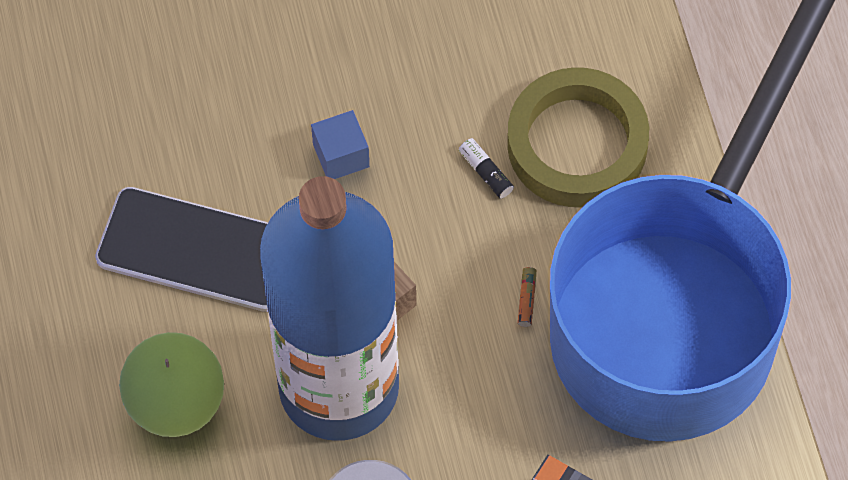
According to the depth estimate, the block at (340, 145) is 231 cm from the camera.
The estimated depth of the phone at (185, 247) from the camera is 230 cm.
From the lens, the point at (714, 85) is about 317 cm away.
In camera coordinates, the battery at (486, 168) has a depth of 232 cm.
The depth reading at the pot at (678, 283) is 229 cm.
